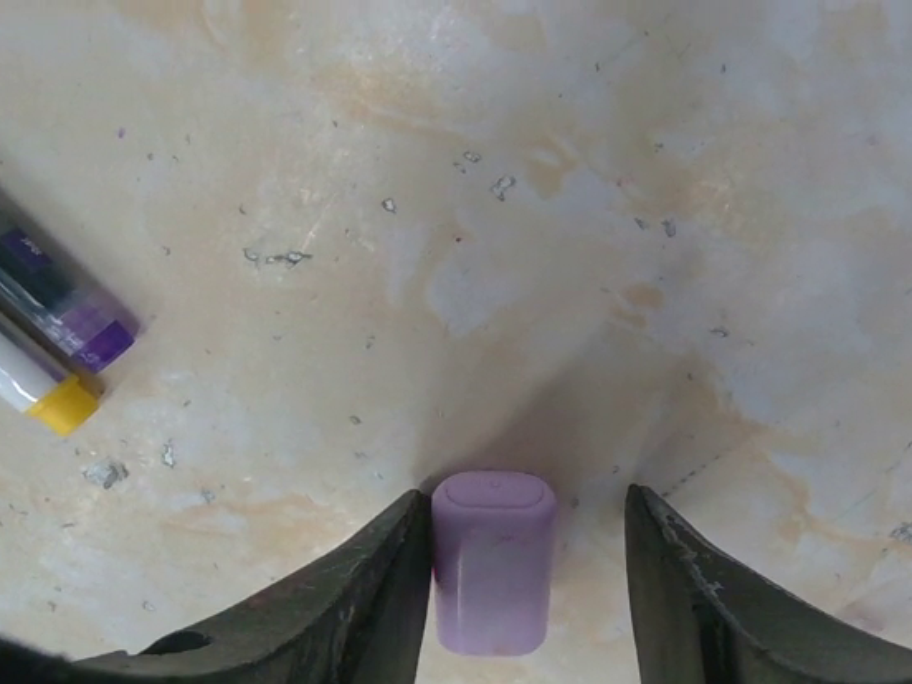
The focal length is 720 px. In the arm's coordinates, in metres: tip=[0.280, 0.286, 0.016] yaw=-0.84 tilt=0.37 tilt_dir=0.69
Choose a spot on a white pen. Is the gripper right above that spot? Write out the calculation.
White pen: pixel (38, 387)
Going straight down, the gripper lands at: (528, 499)
Gap right in the picture ≈ -0.085 m
Gap up in the picture ≈ 0.031 m
Picture right, in the arm's axes = (cos(yaw), sin(yaw)) = (cos(-0.84), sin(-0.84)) = (0.667, -0.745)
Picture up, in the arm's axes = (-sin(yaw), cos(yaw)) = (0.745, 0.667)
Move = gap right * picture right + gap up * picture up = -0.085 * (0.667, -0.745) + 0.031 * (0.745, 0.667) = (-0.034, 0.084) m
Goal = tip + move = (0.280, 0.286) + (-0.034, 0.084) = (0.246, 0.370) m
Length of the move = sqrt((-0.034)^2 + 0.084^2) = 0.091 m
Lined up (within 0.02 m)? 0.091 >= 0.02, so no
